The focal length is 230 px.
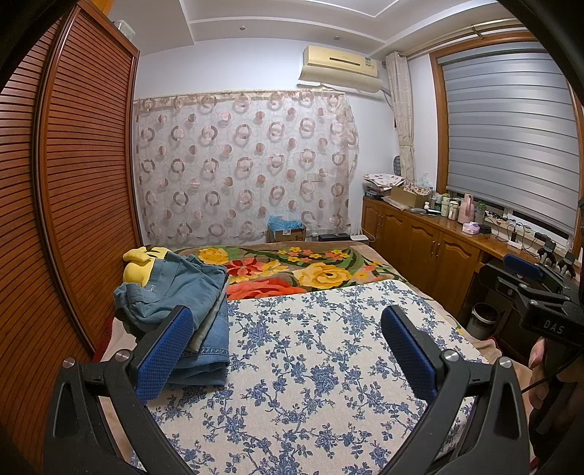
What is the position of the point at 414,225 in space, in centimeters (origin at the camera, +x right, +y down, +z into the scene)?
(101.7, -17.1, 159.0)

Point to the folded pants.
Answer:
(190, 303)

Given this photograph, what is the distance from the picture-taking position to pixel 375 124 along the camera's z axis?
2035 mm

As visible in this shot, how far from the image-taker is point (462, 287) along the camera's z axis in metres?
1.142

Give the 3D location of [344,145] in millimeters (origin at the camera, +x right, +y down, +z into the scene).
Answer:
(591, -1016, 2066)

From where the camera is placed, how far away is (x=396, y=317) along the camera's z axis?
9.4 cm

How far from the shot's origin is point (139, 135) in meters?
1.669

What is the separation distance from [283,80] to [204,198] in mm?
1391

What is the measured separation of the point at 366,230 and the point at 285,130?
1314 mm

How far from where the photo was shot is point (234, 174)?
2.008 m

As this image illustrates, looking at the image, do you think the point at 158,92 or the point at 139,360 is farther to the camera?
the point at 158,92

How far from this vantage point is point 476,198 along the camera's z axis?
4.367ft

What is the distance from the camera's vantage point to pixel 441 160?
1582mm

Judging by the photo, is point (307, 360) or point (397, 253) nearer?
point (307, 360)

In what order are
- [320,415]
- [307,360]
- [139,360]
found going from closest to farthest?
[139,360]
[320,415]
[307,360]

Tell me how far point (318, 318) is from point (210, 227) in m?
1.874

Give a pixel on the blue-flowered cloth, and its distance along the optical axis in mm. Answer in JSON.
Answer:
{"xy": [310, 365], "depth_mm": 356}

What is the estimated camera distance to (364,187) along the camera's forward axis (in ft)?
7.412

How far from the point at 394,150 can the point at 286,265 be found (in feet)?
6.261
